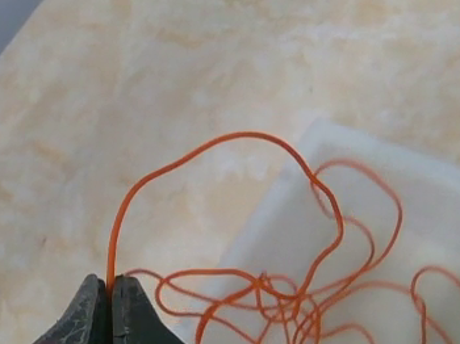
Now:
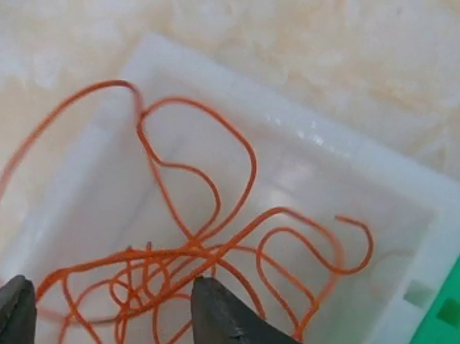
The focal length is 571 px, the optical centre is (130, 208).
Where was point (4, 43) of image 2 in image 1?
[225, 150]
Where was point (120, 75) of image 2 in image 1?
hidden
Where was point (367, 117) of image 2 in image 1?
out of view
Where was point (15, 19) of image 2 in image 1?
[233, 133]
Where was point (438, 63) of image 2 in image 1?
out of view
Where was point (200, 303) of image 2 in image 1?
on the gripper
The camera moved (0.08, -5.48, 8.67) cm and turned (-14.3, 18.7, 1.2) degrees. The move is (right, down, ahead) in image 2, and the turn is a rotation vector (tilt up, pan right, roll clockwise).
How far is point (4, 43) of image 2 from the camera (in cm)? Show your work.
In image 1: (225, 150)
Lens distortion: small
Corrected for the turn = (225, 150) rotated by (14.3, -18.7, -1.2) degrees = (33, -2)
Parallax in y = -2 - 43 = -45 px
Pixels from centre = -2 - 208 = -210 px
Depth = (focal length × move down - pixels from centre × move ahead) / parallax = (571 × (-5.48) - (-210) × 8.67) / (-45) = (-3129.08 - (-1820.7)) / (-45) = -1308.38 / (-45) = 29.1 cm
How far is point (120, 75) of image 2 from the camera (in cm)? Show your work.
In image 1: hidden, so can't triangulate
Depth by eye ≈ 27.7 cm
